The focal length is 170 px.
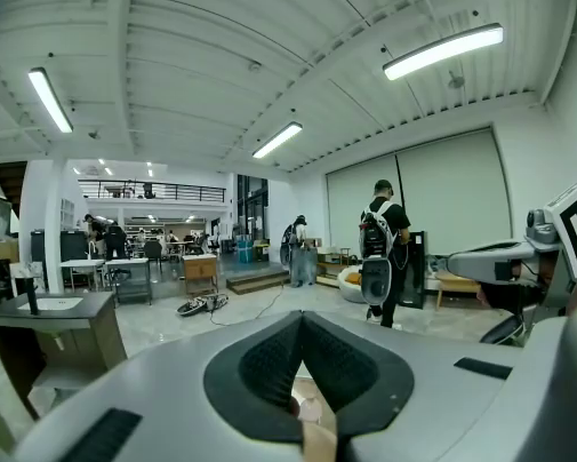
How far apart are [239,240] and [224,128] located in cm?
393.5

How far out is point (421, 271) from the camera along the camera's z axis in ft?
6.363

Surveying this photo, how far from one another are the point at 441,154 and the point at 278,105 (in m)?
2.873

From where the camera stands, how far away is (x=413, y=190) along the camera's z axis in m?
2.707

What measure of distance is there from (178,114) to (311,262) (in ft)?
12.240

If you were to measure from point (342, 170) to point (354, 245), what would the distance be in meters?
1.827

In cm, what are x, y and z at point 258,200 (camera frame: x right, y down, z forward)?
(-114.1, -115.8, 647.6)

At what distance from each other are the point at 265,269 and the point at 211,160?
308.2 centimetres

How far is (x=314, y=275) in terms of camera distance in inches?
150.65

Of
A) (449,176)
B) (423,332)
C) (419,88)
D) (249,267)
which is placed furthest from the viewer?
(249,267)

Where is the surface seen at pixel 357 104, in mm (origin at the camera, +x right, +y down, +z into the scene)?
(1017, -1921, 2130)

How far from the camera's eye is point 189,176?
5835 mm

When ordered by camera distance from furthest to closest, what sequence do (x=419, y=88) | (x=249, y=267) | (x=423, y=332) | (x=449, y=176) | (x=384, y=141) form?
(x=249, y=267)
(x=384, y=141)
(x=449, y=176)
(x=419, y=88)
(x=423, y=332)

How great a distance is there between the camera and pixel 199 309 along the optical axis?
238.2 cm

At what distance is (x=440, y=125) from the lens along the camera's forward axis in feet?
6.542

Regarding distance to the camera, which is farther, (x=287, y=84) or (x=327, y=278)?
(x=327, y=278)

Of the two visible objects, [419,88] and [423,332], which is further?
[419,88]

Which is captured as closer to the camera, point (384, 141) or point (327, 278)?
point (384, 141)

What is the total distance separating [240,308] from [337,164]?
3620mm

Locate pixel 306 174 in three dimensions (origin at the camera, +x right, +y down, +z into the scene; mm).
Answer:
(494, -1560, 4563)

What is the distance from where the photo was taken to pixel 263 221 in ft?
21.047

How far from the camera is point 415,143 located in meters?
2.466

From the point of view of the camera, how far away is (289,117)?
2471mm
